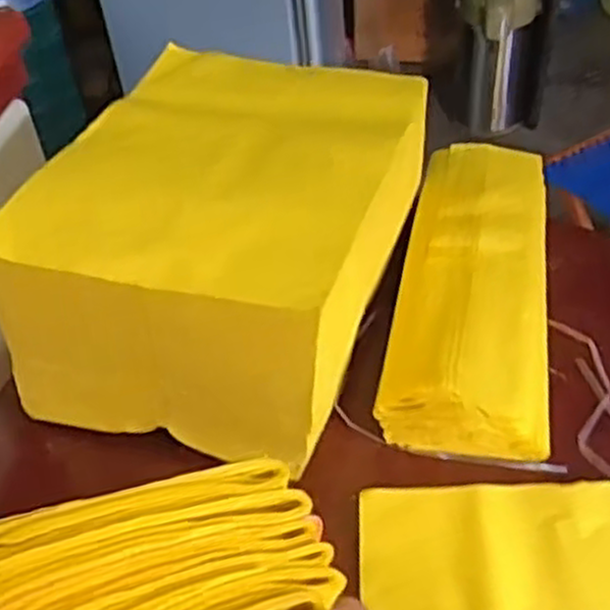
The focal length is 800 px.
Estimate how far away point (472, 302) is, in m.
0.727
